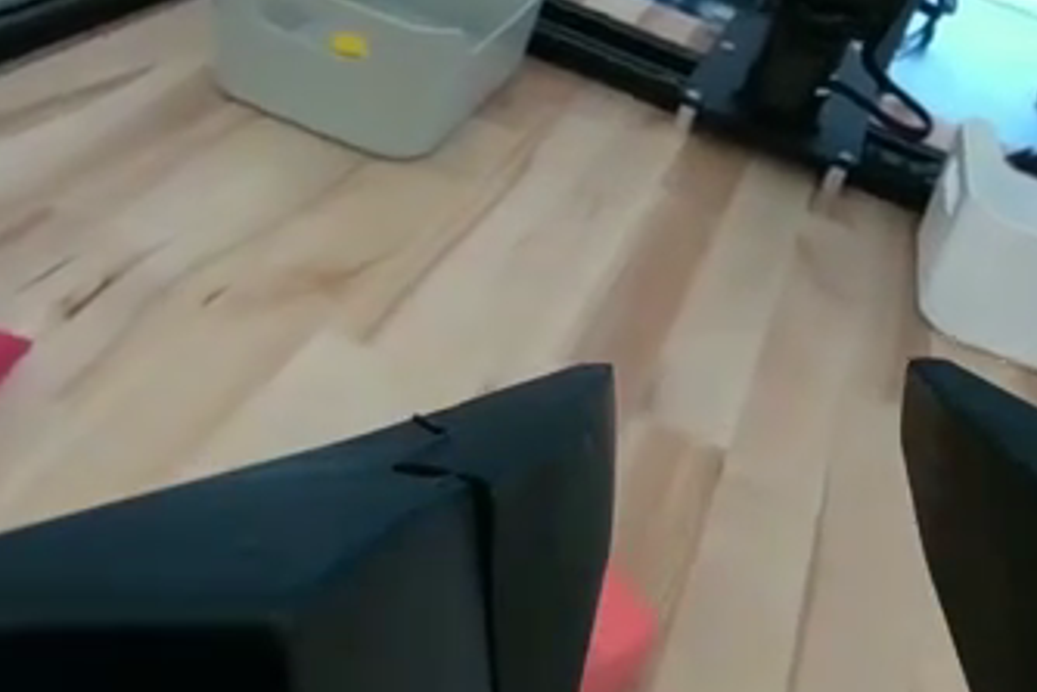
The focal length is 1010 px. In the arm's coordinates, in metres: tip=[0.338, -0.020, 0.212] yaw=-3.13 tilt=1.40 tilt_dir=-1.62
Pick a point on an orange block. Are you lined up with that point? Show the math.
Orange block: pixel (628, 625)
Where the gripper would land if lowered vertically: below the picture
Error right in the picture ~ 0.040 m
Error up in the picture ~ 0.121 m
Picture right, in the arm's axes = (cos(yaw), sin(yaw)) = (cos(-3.13), sin(-3.13)) = (-1.000, -0.012)
Picture up, in the arm's axes = (-sin(yaw), cos(yaw)) = (0.012, -1.000)
Move = error right * picture right + error up * picture up = 0.040 * (-1.000, -0.012) + 0.121 * (0.012, -1.000) = (-0.039, -0.121) m
Goal = tip + move = (0.338, -0.020) + (-0.039, -0.121) = (0.299, -0.141) m
Length of the move = sqrt((-0.039)**2 + (-0.121)**2) = 0.127 m
Lined up (within 0.02 m)? 0.127 >= 0.02, so no
